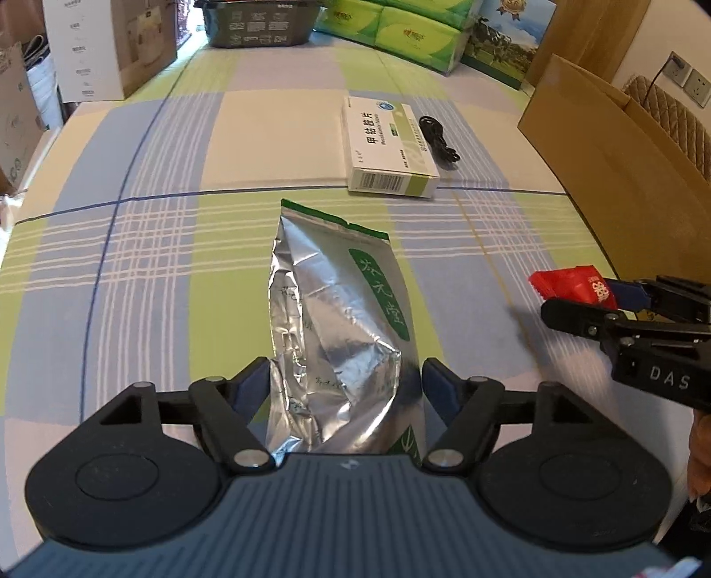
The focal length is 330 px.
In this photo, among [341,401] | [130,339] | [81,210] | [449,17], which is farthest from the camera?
[449,17]

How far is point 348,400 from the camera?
122 millimetres

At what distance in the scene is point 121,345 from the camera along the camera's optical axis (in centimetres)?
16.3

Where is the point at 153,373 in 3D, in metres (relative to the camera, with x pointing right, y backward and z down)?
(-0.110, -0.159, 0.051)

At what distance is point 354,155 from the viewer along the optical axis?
246 mm

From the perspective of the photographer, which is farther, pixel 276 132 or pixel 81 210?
pixel 276 132

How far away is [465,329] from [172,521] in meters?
0.201

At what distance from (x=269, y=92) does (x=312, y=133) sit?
0.325 feet

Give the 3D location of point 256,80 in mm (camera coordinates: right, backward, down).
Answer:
(-114, -343, -250)

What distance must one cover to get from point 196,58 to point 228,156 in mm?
273

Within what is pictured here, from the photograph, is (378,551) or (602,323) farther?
(602,323)

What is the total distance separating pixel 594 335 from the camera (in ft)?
0.466

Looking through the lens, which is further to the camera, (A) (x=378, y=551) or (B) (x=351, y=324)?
(B) (x=351, y=324)

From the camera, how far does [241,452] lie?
0.201ft

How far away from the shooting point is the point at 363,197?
26.0cm

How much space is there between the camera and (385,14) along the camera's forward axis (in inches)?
15.77

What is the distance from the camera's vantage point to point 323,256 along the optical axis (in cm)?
15.7

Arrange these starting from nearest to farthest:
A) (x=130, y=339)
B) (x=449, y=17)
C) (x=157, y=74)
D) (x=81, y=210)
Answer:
(x=130, y=339) < (x=81, y=210) < (x=157, y=74) < (x=449, y=17)

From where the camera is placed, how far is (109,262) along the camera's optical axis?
189 mm

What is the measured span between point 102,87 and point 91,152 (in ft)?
0.400

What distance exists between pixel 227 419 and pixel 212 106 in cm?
34.0

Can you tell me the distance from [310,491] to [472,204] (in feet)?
0.919

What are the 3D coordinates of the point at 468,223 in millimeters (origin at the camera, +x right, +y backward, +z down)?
(101, -265, -50)
